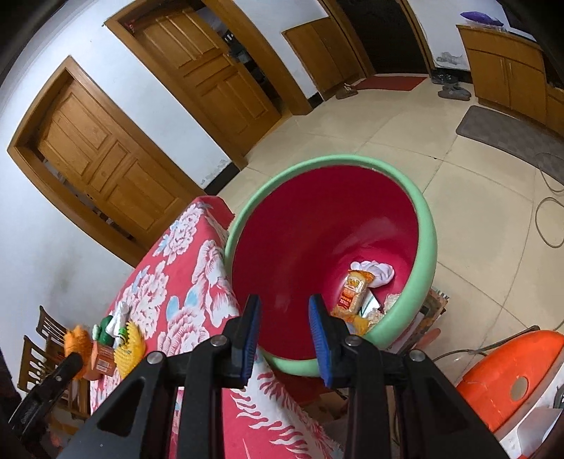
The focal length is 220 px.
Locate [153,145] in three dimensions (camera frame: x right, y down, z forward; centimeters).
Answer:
(-101.9, -78.9, 135.3)

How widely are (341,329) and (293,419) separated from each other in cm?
8.6

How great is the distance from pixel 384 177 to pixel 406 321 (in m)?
0.148

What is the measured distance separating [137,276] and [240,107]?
6.803 ft

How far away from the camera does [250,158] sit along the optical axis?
191.7 centimetres

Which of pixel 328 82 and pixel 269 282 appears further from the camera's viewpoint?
pixel 328 82

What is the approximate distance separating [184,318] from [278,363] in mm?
128

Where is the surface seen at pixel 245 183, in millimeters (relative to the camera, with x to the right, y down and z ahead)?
(-297, -487, 1650)

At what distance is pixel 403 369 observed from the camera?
0.063 metres

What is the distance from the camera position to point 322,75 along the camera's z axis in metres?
1.702

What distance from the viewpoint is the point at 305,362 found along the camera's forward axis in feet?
0.483

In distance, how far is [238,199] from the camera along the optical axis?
61.37 inches

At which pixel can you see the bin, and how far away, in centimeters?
(428, 247), 12.8 centimeters

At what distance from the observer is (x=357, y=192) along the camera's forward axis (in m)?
0.267

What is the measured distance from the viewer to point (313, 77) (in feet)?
5.521

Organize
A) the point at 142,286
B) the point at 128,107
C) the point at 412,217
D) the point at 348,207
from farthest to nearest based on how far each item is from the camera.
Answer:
the point at 128,107, the point at 142,286, the point at 348,207, the point at 412,217

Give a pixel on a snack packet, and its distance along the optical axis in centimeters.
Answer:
(354, 291), 35.4 centimeters

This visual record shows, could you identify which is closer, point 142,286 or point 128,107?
point 142,286

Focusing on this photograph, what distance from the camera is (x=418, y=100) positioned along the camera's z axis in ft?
3.635
